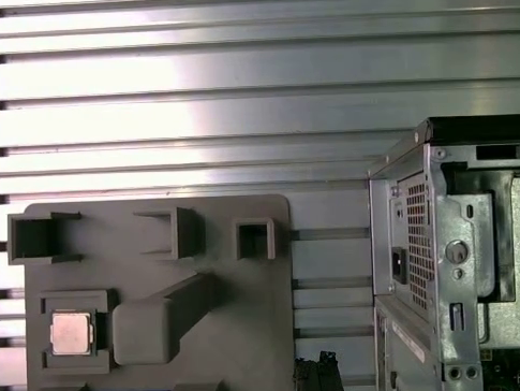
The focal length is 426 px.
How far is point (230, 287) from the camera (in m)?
0.34
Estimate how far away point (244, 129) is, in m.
0.35
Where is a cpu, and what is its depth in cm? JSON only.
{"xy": [71, 333], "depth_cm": 33.0}
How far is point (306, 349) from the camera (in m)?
0.34
